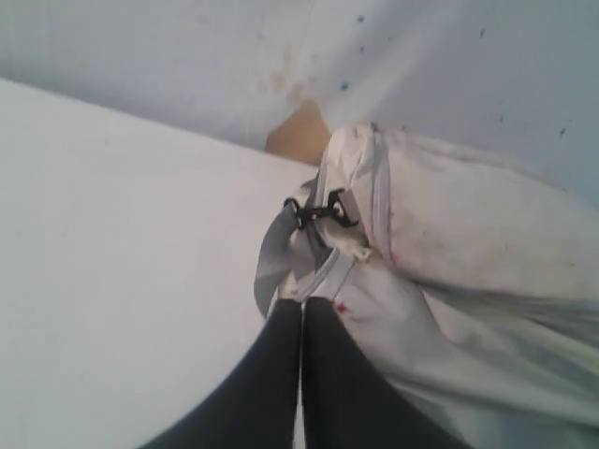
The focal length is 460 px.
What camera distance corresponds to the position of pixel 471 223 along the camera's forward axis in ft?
1.73

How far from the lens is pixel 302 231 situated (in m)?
0.57

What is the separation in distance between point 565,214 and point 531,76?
22.0 centimetres

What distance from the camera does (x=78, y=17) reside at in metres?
0.70

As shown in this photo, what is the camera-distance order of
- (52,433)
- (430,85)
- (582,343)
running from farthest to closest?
1. (430,85)
2. (582,343)
3. (52,433)

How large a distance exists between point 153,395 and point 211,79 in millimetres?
495

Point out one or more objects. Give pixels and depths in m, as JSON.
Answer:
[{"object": "black clip", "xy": [318, 213], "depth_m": 0.560}]

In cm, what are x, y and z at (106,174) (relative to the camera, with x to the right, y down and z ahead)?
(-26.5, -4.0, 63.7)

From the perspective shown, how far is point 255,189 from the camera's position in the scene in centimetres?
70.1

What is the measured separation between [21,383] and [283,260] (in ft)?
0.87

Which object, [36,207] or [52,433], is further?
[36,207]

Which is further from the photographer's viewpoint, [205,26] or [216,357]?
[205,26]

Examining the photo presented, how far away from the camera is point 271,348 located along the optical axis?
0.09 metres

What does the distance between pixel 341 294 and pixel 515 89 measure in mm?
437

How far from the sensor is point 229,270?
0.55 metres

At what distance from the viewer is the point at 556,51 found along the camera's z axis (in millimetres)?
647

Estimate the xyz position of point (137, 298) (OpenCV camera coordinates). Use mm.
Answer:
(-170, 101, 487)

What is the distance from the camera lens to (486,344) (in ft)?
1.54
